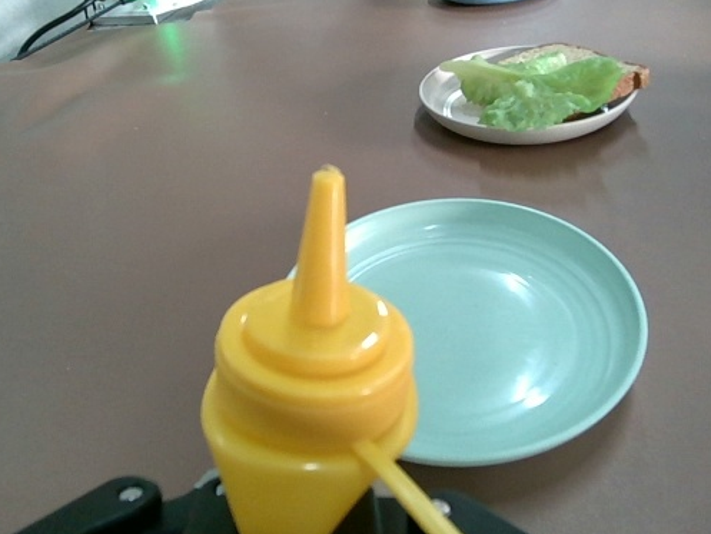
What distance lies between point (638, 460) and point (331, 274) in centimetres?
21.4

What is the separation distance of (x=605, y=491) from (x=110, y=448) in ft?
0.792

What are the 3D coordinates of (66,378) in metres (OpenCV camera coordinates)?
(-0.175, 0.068, 0.335)

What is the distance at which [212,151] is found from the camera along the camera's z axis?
553mm

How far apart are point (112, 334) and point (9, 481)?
0.103m

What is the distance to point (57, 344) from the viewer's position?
1.183 ft

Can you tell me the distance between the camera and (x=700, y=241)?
0.356m

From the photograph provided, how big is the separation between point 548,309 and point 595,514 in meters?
0.115

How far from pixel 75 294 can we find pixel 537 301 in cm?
31.8

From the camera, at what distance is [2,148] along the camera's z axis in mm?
636

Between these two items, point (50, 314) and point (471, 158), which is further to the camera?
point (471, 158)

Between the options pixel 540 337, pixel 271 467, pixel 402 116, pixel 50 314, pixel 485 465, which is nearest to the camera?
pixel 271 467

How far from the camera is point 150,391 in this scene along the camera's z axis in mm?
318

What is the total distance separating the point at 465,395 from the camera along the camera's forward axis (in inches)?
10.97

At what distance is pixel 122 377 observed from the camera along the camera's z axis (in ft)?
1.084

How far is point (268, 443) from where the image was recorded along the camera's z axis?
0.103m

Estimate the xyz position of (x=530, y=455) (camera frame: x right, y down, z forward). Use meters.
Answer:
(0.080, 0.087, 0.257)

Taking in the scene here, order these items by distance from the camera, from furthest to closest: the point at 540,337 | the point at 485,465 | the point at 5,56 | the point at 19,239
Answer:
1. the point at 5,56
2. the point at 19,239
3. the point at 540,337
4. the point at 485,465

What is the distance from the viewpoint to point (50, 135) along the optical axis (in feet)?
2.112

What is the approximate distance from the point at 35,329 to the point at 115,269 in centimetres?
6.9

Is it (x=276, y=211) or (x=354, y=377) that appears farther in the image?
(x=276, y=211)

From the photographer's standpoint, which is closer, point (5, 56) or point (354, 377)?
point (354, 377)

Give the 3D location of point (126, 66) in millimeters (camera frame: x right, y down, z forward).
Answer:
(-346, -303, 822)
